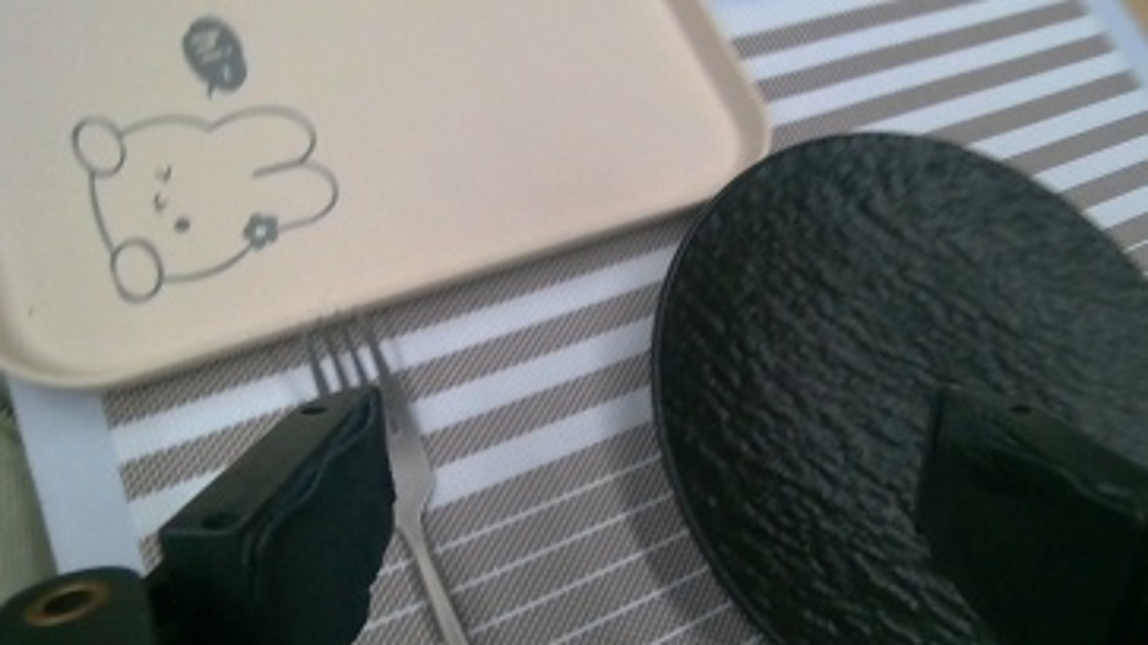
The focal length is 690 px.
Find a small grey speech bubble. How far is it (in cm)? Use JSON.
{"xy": [210, 42], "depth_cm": 24.2}
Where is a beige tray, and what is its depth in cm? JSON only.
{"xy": [222, 169], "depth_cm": 22.8}
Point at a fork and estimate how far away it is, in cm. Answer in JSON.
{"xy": [409, 466], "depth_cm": 20.9}
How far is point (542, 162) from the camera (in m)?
0.252
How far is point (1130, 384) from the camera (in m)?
0.249
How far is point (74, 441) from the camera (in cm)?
19.4
